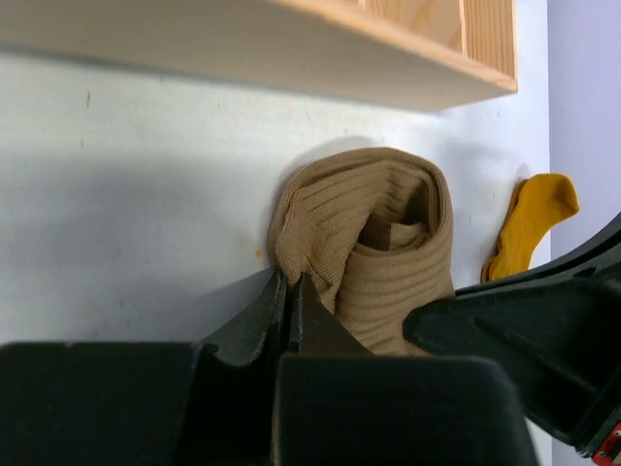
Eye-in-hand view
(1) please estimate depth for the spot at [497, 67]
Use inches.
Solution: 8
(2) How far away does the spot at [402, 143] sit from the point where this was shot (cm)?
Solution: 22
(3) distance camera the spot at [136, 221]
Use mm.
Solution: 113
